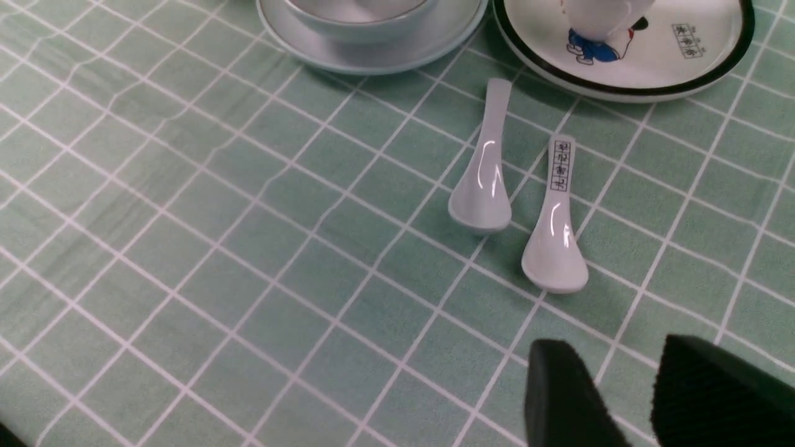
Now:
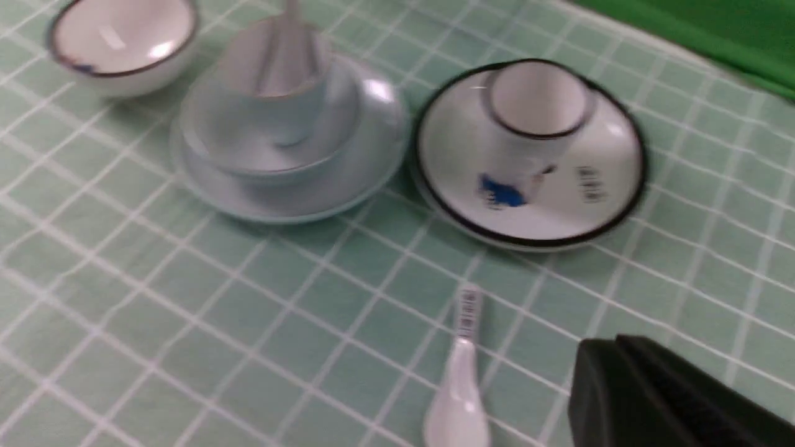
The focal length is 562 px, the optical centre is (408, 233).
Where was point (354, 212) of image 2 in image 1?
[439, 69]
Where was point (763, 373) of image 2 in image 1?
out of view
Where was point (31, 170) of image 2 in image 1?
[128, 32]
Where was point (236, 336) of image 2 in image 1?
[330, 178]
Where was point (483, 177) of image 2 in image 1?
[570, 33]
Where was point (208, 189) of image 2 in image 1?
[298, 43]
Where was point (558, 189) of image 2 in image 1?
[653, 45]
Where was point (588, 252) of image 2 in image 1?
[685, 107]
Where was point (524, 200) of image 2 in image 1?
[616, 55]
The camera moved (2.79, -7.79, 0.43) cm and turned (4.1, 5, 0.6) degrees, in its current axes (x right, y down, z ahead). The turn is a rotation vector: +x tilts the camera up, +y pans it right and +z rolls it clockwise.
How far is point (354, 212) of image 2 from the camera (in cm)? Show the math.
Same point in image 1: (439, 69)
Lens distortion: small
Corrected for the turn = (439, 69) rotated by (-4.1, -5, -0.6) degrees = (388, 112)
Shift in y = 112 - 212 = -100 px
Pixels from centre = 112 - 233 = -121 px
Depth = (focal length * move down - pixels from centre * move ahead) / shift = (562 * (-7.79) - (-121) * 0.43) / (-100) = (-4377.98 - (-52.03)) / (-100) = -4325.95 / (-100) = 43.3 cm
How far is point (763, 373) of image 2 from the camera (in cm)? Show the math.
Same point in image 1: out of view, so can't triangulate
Estimated depth ≈ 38.9 cm
